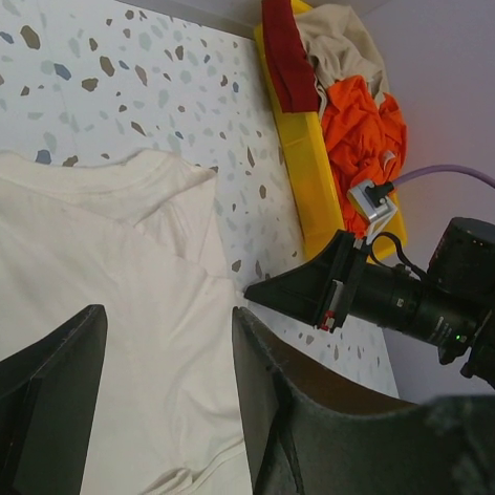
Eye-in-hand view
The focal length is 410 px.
Q1. How far does the TCP still need to travel forward to reach the level of the cloth at (56, 240)? Answer in a sentence.
A1. Looking down the gripper's axis, the fingertips are behind the cloth at (56, 240) by 0.125 m.

Q2. Operator check: the cloth at (56, 240) left or right of TCP? Answer in a sentence.
A2. In this image, the cloth at (56, 240) sits on the gripper's left.

